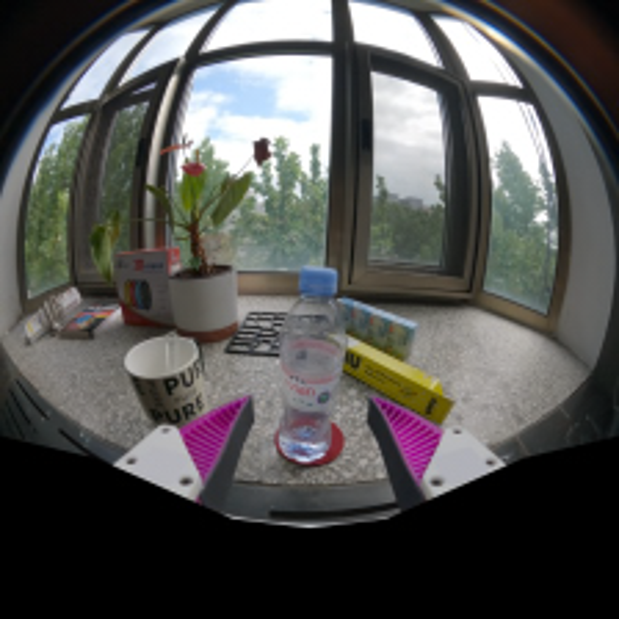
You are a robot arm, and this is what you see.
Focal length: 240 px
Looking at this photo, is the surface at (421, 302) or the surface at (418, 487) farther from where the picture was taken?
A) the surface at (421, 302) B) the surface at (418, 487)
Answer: A
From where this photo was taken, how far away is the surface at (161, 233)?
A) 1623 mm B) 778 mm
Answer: B
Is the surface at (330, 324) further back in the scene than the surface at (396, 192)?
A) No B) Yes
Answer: A
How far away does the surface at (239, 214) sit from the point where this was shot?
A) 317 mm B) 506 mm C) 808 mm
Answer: C
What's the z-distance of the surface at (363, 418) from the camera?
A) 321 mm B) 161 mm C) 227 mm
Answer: A
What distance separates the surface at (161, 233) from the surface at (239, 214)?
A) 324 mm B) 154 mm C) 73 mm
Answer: A
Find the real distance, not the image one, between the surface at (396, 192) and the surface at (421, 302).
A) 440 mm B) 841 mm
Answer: A
